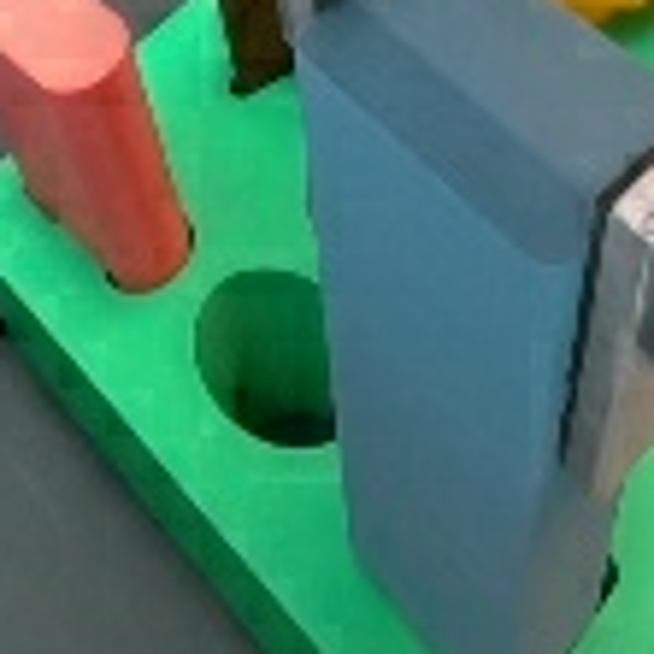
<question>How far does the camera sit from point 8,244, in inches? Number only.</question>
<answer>11.2</answer>
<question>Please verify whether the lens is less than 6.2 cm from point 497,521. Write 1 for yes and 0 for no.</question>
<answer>0</answer>
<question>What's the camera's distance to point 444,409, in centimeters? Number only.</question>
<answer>14.9</answer>
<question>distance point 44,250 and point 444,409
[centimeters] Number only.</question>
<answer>16.8</answer>
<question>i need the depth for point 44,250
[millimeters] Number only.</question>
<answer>281</answer>
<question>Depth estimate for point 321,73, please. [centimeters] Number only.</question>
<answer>13.9</answer>
